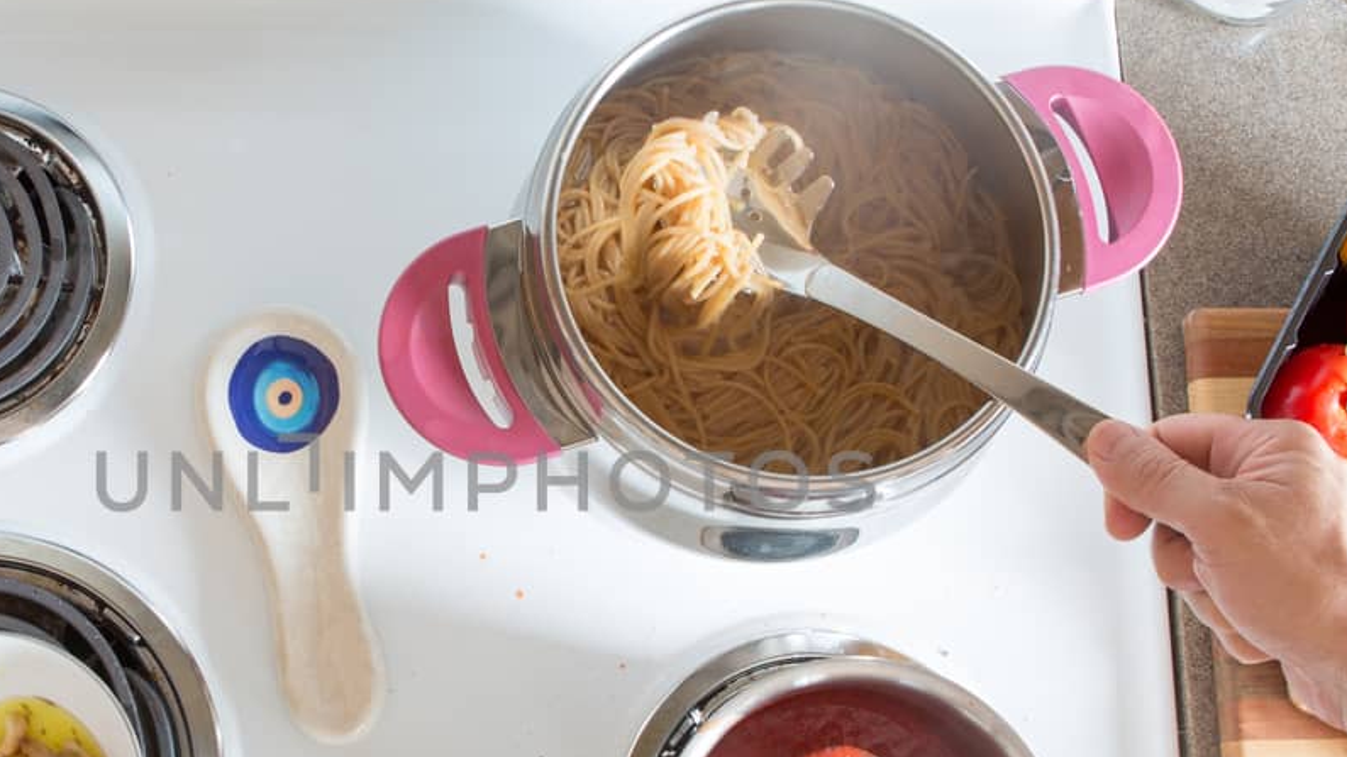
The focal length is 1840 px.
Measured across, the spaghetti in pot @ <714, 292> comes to 204 mm.
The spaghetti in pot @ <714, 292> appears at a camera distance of 750 mm.
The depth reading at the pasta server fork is 718 mm.
